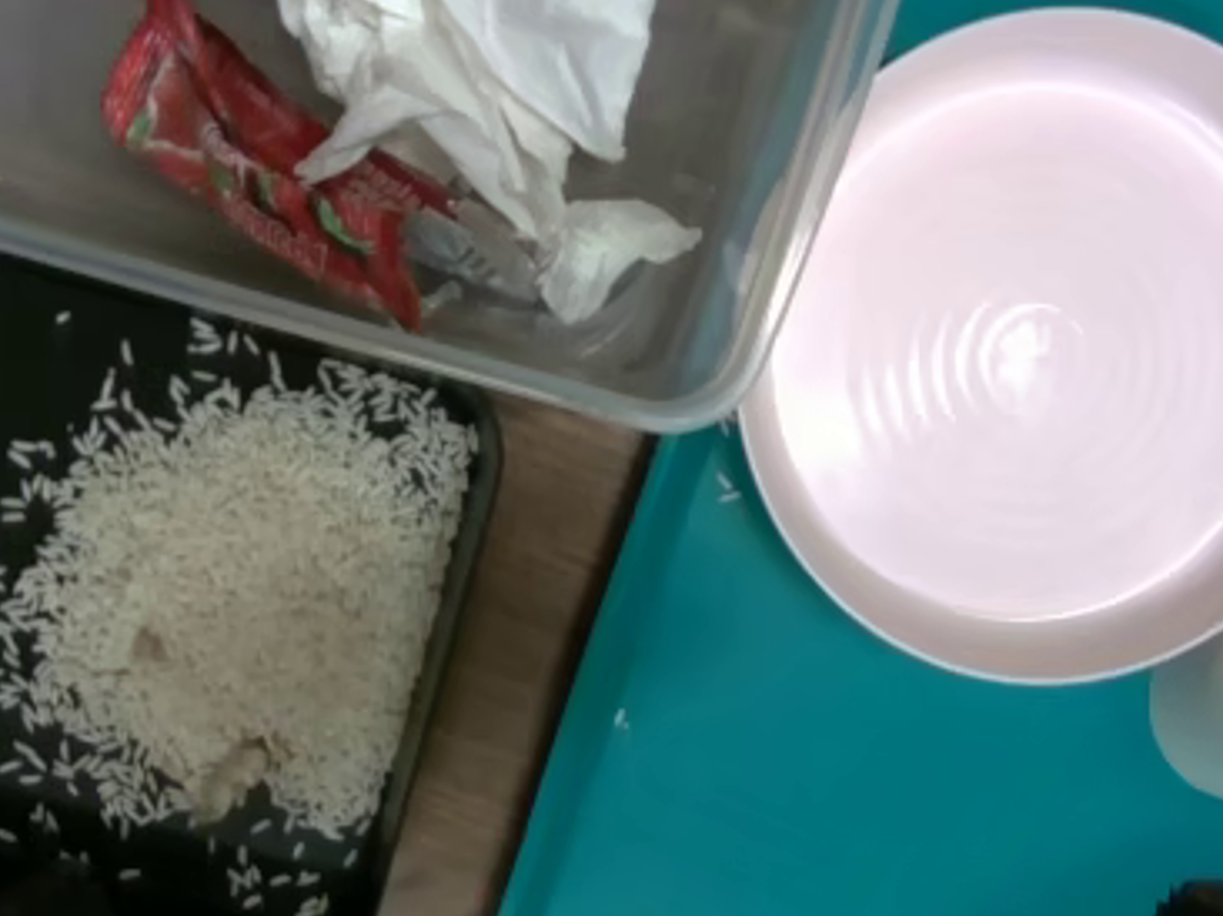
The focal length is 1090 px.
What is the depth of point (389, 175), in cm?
24.8
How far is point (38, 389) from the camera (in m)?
0.300
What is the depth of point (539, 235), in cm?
26.2
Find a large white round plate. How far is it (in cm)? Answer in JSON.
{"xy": [1060, 399], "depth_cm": 32.2}
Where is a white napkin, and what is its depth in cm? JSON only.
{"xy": [476, 31], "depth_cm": 24.8}
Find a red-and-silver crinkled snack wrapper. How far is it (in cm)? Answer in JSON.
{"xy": [202, 115], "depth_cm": 24.7}
